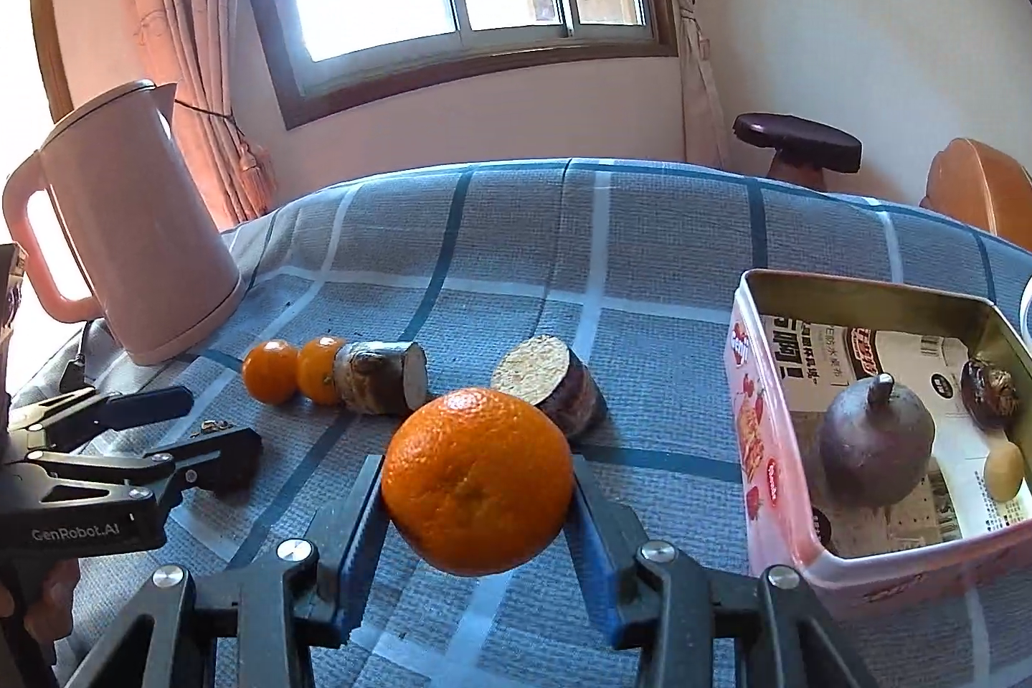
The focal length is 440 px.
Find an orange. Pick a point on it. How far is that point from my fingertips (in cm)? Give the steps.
Where the fingertips would meet: pixel (475, 473), depth ≈ 12.9 cm
Orange: pixel (476, 471), depth ≈ 9.1 cm
Forward = object depth - fingertip depth = 9.1 - 12.9 = -3.8 cm
Right of the fingertips ≈ 0.0 cm
Down from the fingertips ≈ -1.1 cm
Distance = √(forward² + right² + down²) = √((-3.8)² + 0.0² + (-1.1)²) = 4.0 cm
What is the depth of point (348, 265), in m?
0.327
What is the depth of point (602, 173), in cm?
27.6
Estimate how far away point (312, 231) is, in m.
0.359
